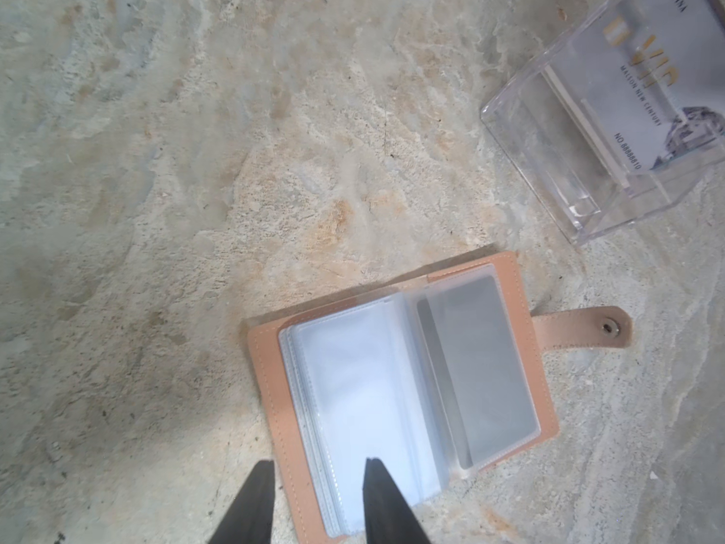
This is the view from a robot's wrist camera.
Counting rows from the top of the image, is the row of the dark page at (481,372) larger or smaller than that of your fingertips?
The row number is smaller for the dark page at (481,372).

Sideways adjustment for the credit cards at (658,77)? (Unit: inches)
Compared with the fingertips, the credit cards at (658,77) sits off to the side by 6.9 inches right.

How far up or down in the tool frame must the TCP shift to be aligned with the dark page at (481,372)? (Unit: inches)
The up/down offset of the dark page at (481,372) from the tool axis, in the end effector's frame, is 1.5 inches down.

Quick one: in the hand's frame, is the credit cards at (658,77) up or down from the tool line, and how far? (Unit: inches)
For the arm to point straight at the credit cards at (658,77), its up/down shift in the gripper's own frame is 4.0 inches up.

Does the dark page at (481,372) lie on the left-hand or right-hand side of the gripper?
With respect to the fingers, the dark page at (481,372) is located on the right.

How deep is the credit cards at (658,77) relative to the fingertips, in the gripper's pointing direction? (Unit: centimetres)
Along the tool axis, the credit cards at (658,77) sits beyond the tool tip by 13.5 centimetres.

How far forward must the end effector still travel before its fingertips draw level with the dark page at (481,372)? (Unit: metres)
To be level with the dark page at (481,372), the gripper must still advance 0.081 metres.

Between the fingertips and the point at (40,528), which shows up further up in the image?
The fingertips are further up in the image.

